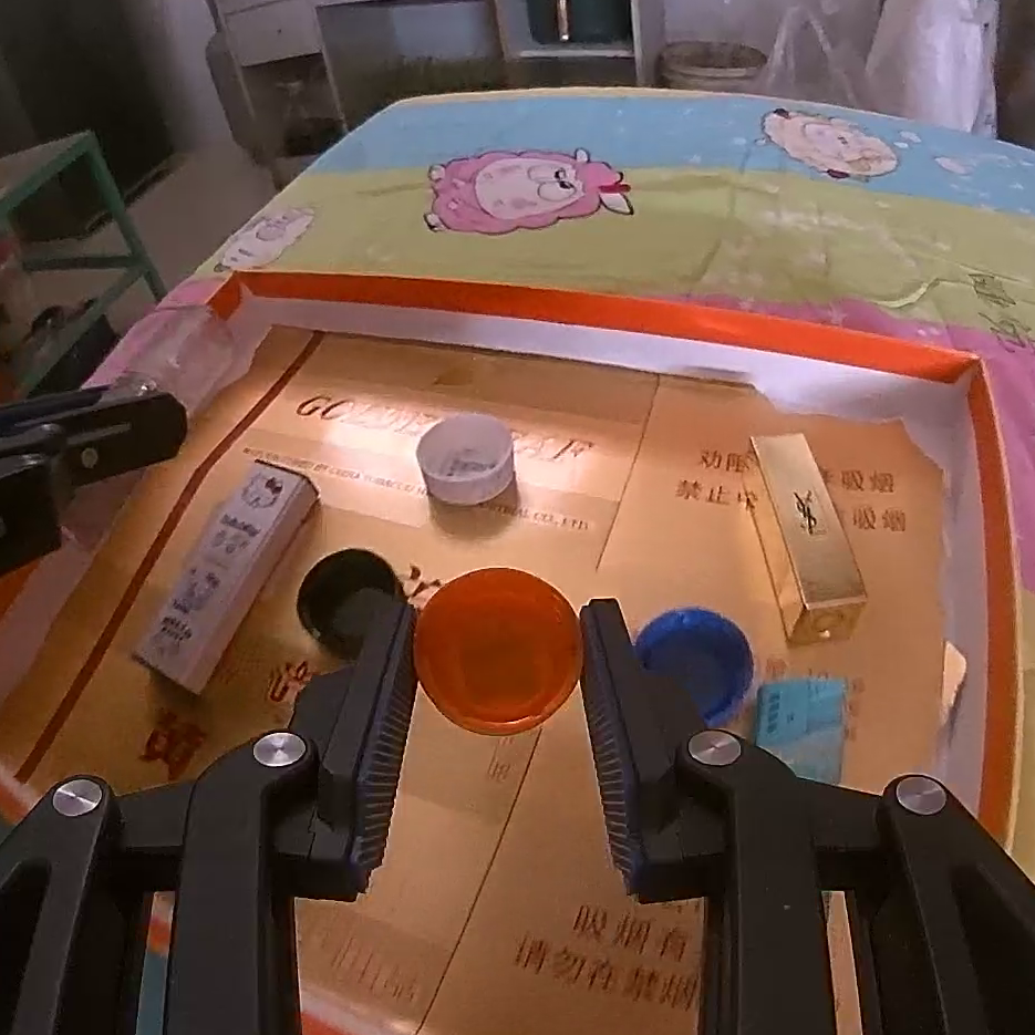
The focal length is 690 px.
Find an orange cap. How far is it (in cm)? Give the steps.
Location: (500, 644)
Edges: (498, 568), (498, 734)
Apparent size = 734 - 568 = 166 px
Actual size: about 2.9 cm
Distance = focal length * actual size / apparent size = 690 * 2.9 / 166 = 12.1 cm
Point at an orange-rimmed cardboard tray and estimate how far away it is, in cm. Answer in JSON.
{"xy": [494, 974], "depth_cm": 12.1}
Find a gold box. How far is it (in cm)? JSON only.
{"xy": [820, 590], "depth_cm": 15.2}
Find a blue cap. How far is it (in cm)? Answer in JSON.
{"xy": [691, 644], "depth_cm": 15.8}
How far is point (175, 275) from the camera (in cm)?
174.4
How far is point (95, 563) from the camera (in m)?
0.221
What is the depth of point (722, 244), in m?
0.298
